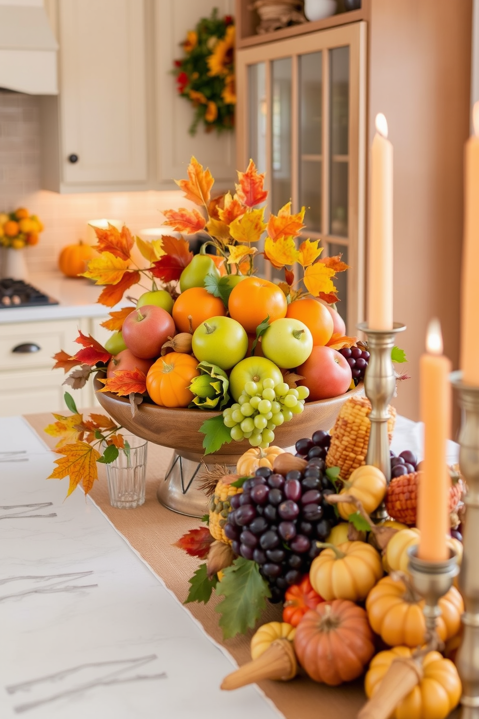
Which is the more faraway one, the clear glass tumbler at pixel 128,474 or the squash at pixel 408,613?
The clear glass tumbler
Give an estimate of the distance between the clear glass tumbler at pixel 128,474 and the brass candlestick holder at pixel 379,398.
0.50 m
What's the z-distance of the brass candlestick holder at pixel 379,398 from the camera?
1.20 m
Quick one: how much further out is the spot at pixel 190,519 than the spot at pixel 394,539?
0.42 m
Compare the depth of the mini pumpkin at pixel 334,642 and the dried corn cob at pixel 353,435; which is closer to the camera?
The mini pumpkin
